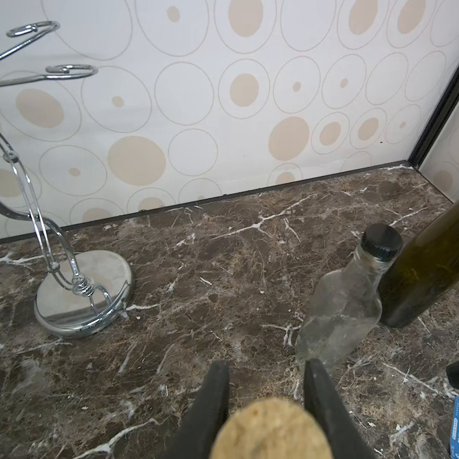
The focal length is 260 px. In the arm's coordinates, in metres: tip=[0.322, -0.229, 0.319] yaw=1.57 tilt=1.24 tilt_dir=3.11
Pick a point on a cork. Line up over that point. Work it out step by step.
Cork: pixel (269, 428)
Where the gripper would land: (242, 456)
Gap right in the picture ≈ -0.001 m
Gap up in the picture ≈ -0.019 m, after correcting for the viewing angle (in raw pixels, the point is above the landing spot)
Picture right, in the arm's axes = (cos(yaw), sin(yaw)) = (cos(1.57), sin(1.57)) = (0.001, 1.000)
Picture up, in the arm's axes = (-sin(yaw), cos(yaw)) = (-1.000, 0.001)
Move = gap right · picture right + gap up · picture up = -0.001 · (0.001, 1.000) + (-0.019) · (-1.000, 0.001) = (0.019, -0.001) m
Goal = tip + move = (0.322, -0.229) + (0.019, -0.001) = (0.341, -0.230) m
Length of the move = √(0.019² + (-0.001)²) = 0.019 m
Lined up to begin with (within 0.02 m)? 0.019 < 0.02, so yes
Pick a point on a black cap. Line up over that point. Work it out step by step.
Black cap: pixel (382, 241)
Where the gripper would land: (242, 456)
Gap right in the picture ≈ 0.091 m
Gap up in the picture ≈ 0.097 m
Picture right, in the arm's axes = (cos(yaw), sin(yaw)) = (cos(1.57), sin(1.57)) = (0.001, 1.000)
Picture up, in the arm's axes = (-sin(yaw), cos(yaw)) = (-1.000, 0.001)
Move = gap right · picture right + gap up · picture up = 0.091 · (0.001, 1.000) + 0.097 · (-1.000, 0.001) = (-0.097, 0.091) m
Goal = tip + move = (0.322, -0.229) + (-0.097, 0.091) = (0.225, -0.138) m
Length of the move = √((-0.097)² + 0.091²) = 0.133 m
Lined up to begin with (within 0.02 m)? 0.133 ≥ 0.02, so no
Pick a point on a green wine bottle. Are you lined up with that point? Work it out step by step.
Green wine bottle: pixel (456, 238)
Where the gripper would land: (242, 456)
Gap right in the picture ≈ 0.231 m
Gap up in the picture ≈ 0.167 m
Picture right, in the arm's axes = (cos(yaw), sin(yaw)) = (cos(1.57), sin(1.57)) = (0.001, 1.000)
Picture up, in the arm's axes = (-sin(yaw), cos(yaw)) = (-1.000, 0.001)
Move = gap right · picture right + gap up · picture up = 0.231 · (0.001, 1.000) + 0.167 · (-1.000, 0.001) = (-0.167, 0.231) m
Goal = tip + move = (0.322, -0.229) + (-0.167, 0.231) = (0.155, 0.002) m
Length of the move = √((-0.167)² + 0.231²) = 0.285 m
Lined up (within 0.02 m)? 0.285 ≥ 0.02, so no
